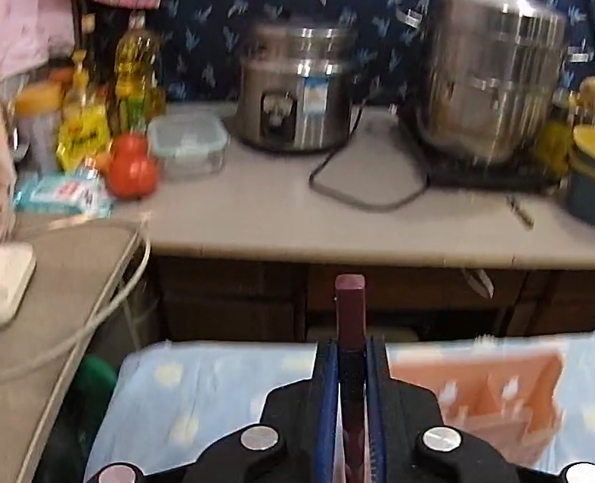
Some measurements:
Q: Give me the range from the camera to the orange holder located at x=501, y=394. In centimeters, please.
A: approx. 37.1 centimeters
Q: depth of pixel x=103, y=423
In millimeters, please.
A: approx. 445 millimeters
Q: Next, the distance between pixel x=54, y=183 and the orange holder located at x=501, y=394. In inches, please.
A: approx. 29.4 inches
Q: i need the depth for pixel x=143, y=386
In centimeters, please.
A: approx. 48.1 centimeters
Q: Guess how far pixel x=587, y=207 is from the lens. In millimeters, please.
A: approx. 739 millimeters
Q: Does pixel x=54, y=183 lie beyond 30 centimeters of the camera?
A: yes
